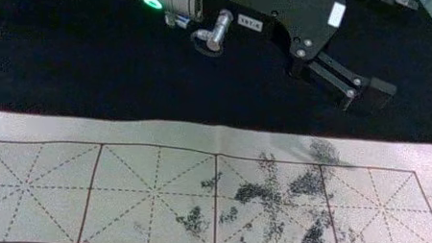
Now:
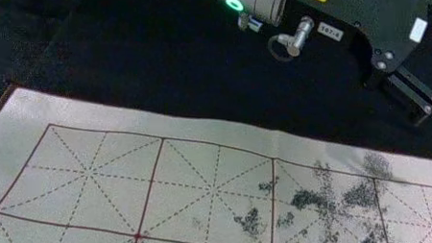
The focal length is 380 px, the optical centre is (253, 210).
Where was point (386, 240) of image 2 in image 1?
[332, 226]
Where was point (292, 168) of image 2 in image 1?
[236, 162]
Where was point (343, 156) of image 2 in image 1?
[288, 145]
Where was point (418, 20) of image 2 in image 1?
[336, 5]
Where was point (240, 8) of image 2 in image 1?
[159, 6]
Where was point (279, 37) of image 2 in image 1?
[198, 33]
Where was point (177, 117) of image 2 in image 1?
[116, 121]
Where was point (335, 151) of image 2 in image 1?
[280, 141]
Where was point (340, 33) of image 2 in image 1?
[259, 23]
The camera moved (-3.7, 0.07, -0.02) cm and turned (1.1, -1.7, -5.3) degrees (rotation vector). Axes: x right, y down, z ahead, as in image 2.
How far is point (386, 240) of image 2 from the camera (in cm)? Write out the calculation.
Same point in image 1: (332, 226)
Lens distortion: small
With the camera's turn undone = (332, 226) rotated by (-1.1, 1.7, 5.3) degrees = (342, 241)
Shift in x = 342 - 386 = -44 px
Pixels from centre = 342 - 253 = 89 px
Depth = (focal length * move right - pixels from centre * move ahead) / shift = (380 * (-3.7) - 89 * (-0.02)) / (-44) = (-1406 - (-1.78)) / (-44) = -1404.22 / (-44) = 31.9 cm
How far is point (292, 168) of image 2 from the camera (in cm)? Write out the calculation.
Same point in image 1: (236, 162)
Lens distortion: small
With the camera's turn undone = (236, 162) rotated by (-1.1, 1.7, 5.3) degrees = (251, 169)
Shift in x = 251 - 292 = -41 px
Pixels from centre = 251 - 253 = -2 px
Depth = (focal length * move right - pixels from centre * move ahead) / shift = (380 * (-3.7) - (-2) * (-0.02)) / (-41) = (-1406 - 0.04) / (-41) = -1406.04 / (-41) = 34.3 cm
